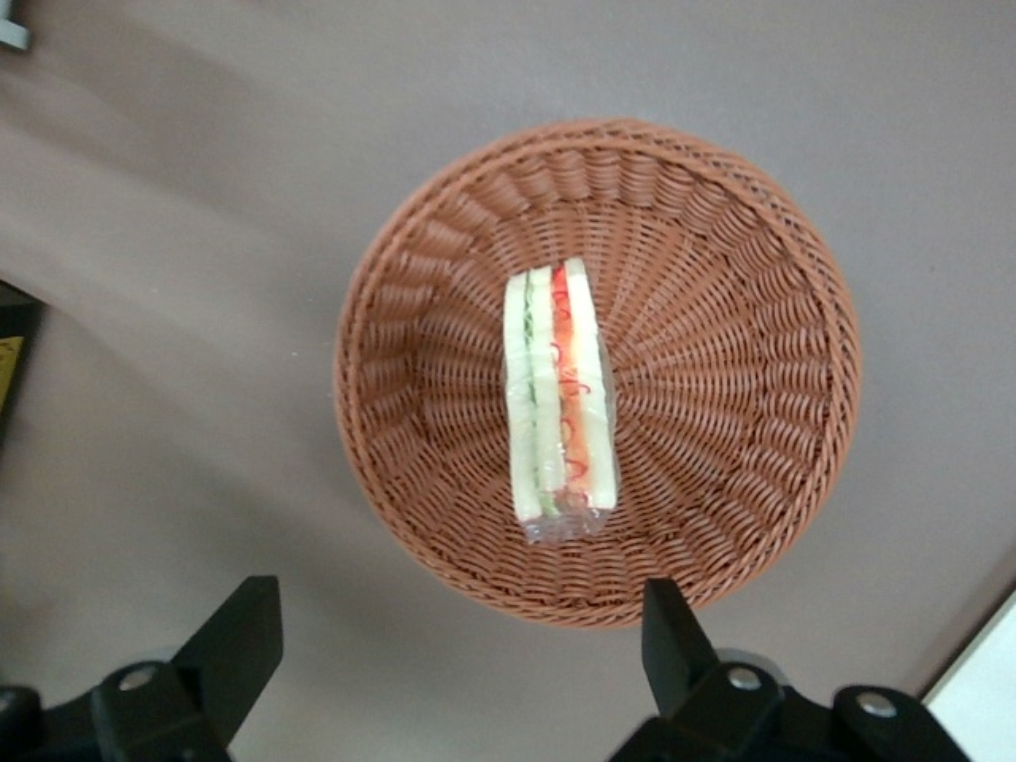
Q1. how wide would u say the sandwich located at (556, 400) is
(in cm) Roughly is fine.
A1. 5 cm

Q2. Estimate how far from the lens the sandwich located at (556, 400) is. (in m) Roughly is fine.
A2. 0.31 m

